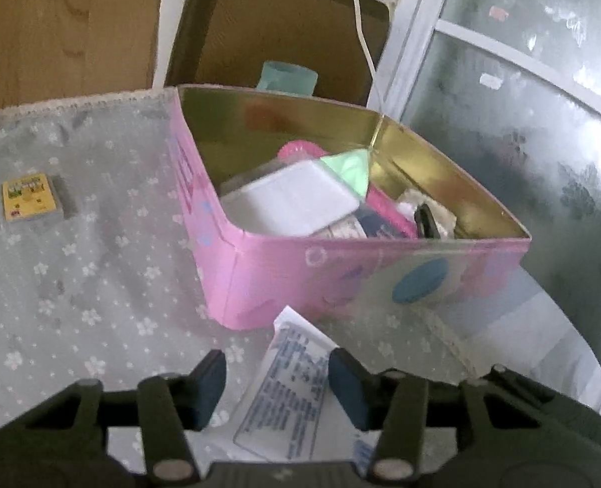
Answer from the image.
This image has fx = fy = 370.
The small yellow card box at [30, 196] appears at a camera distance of 24.5 centimetres.
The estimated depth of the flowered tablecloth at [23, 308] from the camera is 17.4 centimetres.
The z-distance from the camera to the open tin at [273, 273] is 19.4 centimetres.
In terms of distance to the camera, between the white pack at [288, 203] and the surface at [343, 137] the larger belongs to the surface at [343, 137].
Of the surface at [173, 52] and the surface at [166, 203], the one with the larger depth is the surface at [173, 52].
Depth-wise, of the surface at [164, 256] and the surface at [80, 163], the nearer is the surface at [164, 256].
